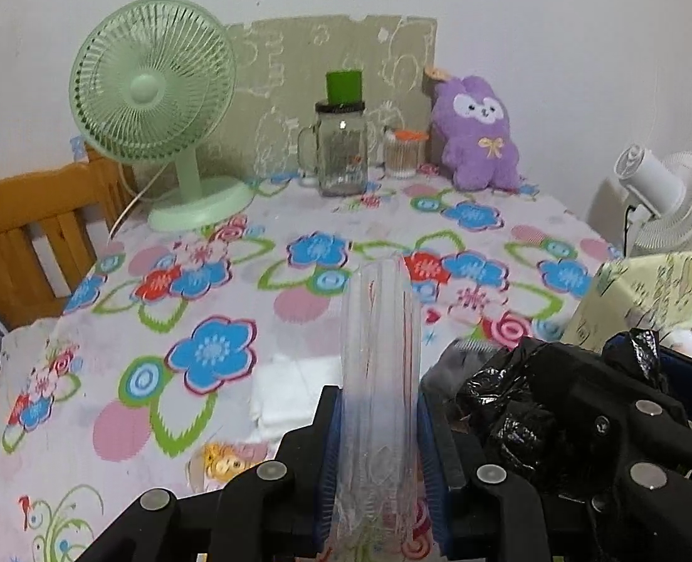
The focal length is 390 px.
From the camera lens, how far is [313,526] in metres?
0.07

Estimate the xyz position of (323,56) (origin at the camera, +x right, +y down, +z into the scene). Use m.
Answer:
(-0.045, -0.385, 0.580)

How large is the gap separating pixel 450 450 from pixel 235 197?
54.5 cm

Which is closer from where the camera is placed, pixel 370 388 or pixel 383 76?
pixel 370 388

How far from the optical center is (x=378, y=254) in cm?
43.3

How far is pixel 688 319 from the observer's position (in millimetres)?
272

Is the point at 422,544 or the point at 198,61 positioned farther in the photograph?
the point at 198,61

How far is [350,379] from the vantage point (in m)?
0.12

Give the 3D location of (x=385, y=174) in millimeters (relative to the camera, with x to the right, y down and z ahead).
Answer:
(67, -186, 655)

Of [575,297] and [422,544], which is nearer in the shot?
[422,544]

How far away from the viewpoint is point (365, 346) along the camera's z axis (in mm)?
127

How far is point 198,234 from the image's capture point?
50.7cm

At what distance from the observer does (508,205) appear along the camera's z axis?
1.788ft

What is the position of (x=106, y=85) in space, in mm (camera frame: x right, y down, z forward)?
(-289, -233, 351)

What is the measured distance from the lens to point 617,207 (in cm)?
82.4

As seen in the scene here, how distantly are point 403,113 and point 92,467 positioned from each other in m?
0.69

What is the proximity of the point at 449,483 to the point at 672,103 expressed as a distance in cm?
113.7

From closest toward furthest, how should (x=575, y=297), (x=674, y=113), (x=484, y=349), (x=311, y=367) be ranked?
1. (x=484, y=349)
2. (x=311, y=367)
3. (x=575, y=297)
4. (x=674, y=113)

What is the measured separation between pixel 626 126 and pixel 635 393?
37.60 inches

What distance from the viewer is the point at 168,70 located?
1.192 feet

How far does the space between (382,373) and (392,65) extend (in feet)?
2.10

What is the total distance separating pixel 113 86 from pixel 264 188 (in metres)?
0.32

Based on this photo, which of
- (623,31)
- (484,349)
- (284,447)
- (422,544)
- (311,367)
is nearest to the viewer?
(284,447)
